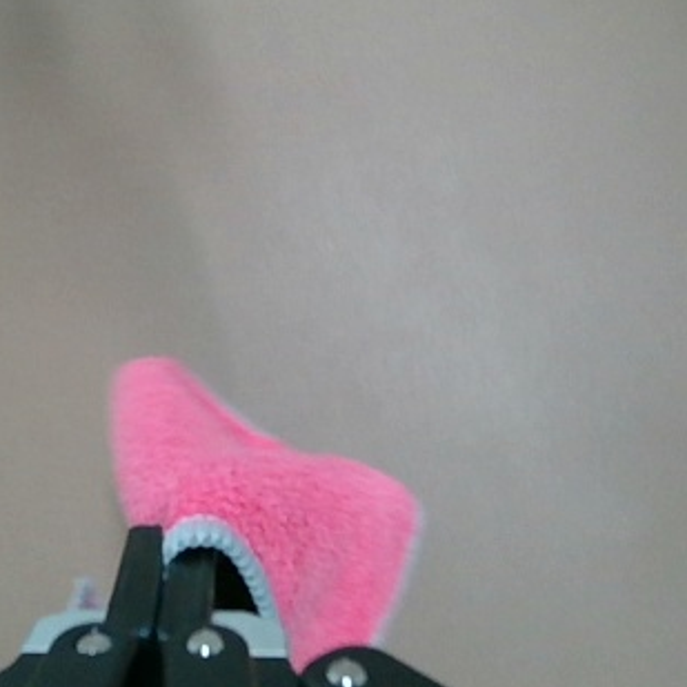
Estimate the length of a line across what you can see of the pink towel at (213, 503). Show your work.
Actual size ~ 7.3 cm
Endpoints: (113, 449), (397, 602)
Size in pixels = sqrt((397 - 113)**2 + (602 - 449)**2) = 323 px
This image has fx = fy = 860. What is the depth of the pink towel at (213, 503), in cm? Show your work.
Distance from the camera = focal length * actual size / size in pixels = 860 * 7.3 / 323 = 19.4 cm
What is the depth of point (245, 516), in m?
0.167
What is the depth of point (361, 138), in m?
0.571
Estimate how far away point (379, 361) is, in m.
0.527
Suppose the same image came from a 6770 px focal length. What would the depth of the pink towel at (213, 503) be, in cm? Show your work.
Distance from the camera = focal length * actual size / size in pixels = 6770 * 7.3 / 323 = 153.0 cm
